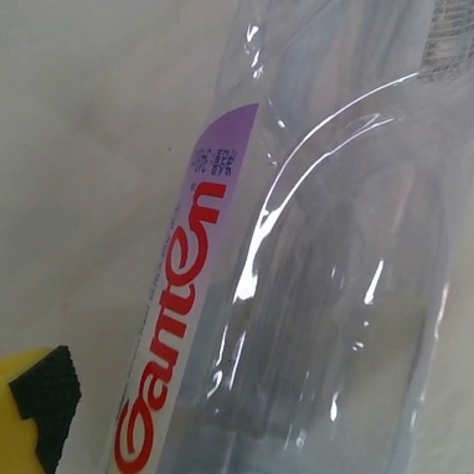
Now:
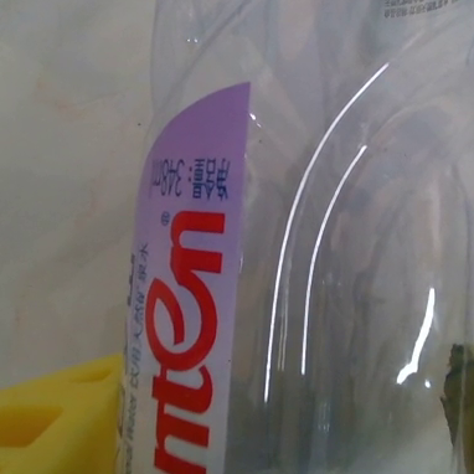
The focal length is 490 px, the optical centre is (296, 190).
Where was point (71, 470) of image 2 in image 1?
on the gripper
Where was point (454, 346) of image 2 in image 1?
moved
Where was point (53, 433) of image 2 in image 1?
on the gripper
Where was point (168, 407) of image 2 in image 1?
on the gripper
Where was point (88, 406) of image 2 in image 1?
on the gripper
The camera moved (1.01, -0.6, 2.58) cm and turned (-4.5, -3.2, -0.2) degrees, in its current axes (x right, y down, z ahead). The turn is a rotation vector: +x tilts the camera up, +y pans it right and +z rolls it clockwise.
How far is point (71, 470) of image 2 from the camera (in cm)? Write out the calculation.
Same point in image 1: it moves with the camera, so can't triangulate
Estimated depth ≈ 6.0 cm
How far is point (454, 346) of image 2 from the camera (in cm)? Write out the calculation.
Same point in image 1: it moved, so can't triangulate
Estimated depth ≈ 9.9 cm
